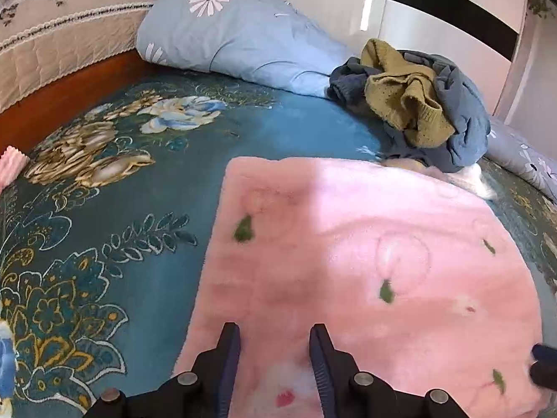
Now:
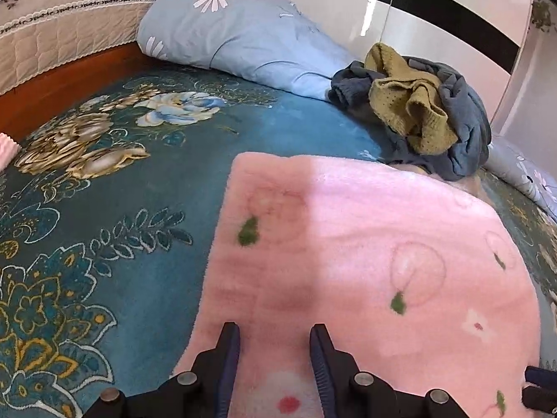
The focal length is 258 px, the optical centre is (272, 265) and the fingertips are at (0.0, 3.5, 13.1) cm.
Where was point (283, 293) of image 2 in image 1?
[277, 287]
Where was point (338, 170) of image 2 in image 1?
[325, 170]
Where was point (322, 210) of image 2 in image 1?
[311, 208]
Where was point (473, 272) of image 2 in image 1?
[460, 257]
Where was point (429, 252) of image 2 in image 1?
[413, 240]
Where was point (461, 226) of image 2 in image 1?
[447, 215]
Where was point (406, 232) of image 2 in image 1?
[390, 223]
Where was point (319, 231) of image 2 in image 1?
[310, 227]
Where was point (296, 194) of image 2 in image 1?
[286, 194]
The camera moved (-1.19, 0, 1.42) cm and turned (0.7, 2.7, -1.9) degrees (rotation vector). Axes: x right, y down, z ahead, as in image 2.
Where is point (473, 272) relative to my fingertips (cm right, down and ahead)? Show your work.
Same point in image 1: (460, 257)
Lens distortion: too large to triangulate
Depth: about 13.9 cm
Right of the camera: about 14.0 cm
Down from the camera: about 0.5 cm
Offset = (right, down, depth) - fingertips = (14.0, 0.5, 13.9) - (0.0, 3.5, 13.1) = (14.0, -3.0, 0.8) cm
Between the fingers? no
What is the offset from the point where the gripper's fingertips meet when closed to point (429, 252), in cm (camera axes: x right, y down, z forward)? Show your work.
Same point in image 1: (413, 240)
Lens distortion: too large to triangulate
Depth: about 14.0 cm
Right of the camera: about 9.9 cm
Down from the camera: about -0.8 cm
Offset = (right, down, depth) - fingertips = (9.9, -0.8, 14.0) - (0.0, 3.5, 13.1) = (9.9, -4.3, 0.9) cm
Between the fingers? no
